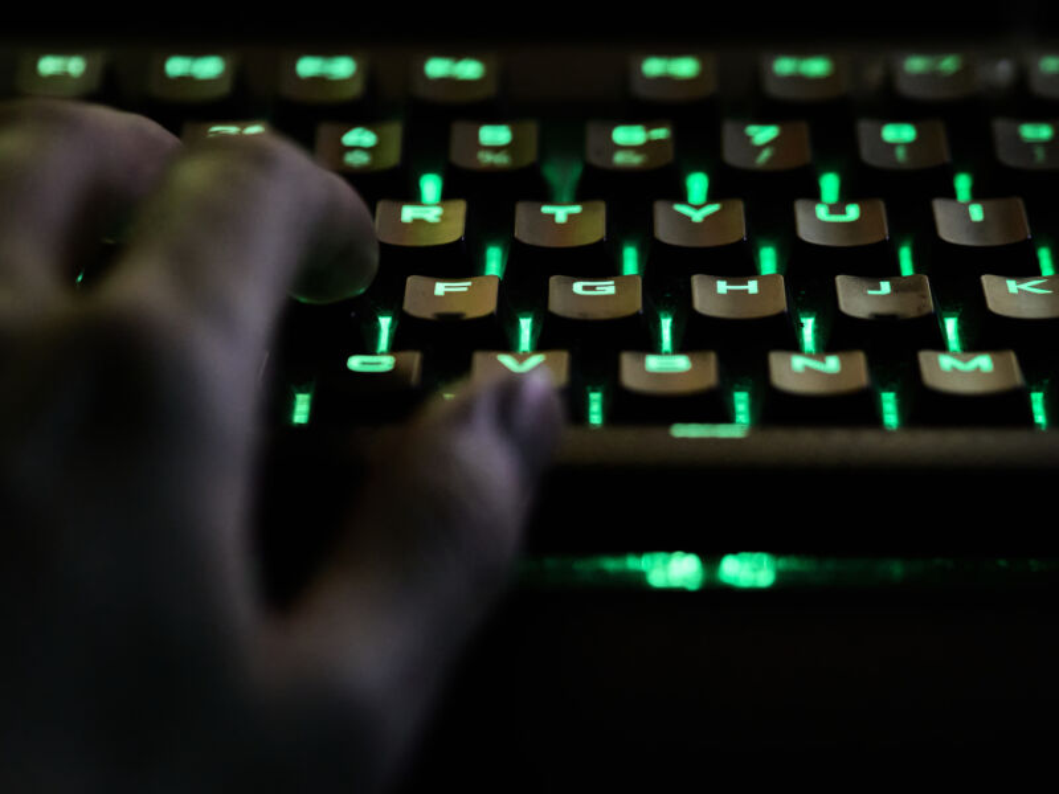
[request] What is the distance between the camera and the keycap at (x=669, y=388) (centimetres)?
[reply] 21.0
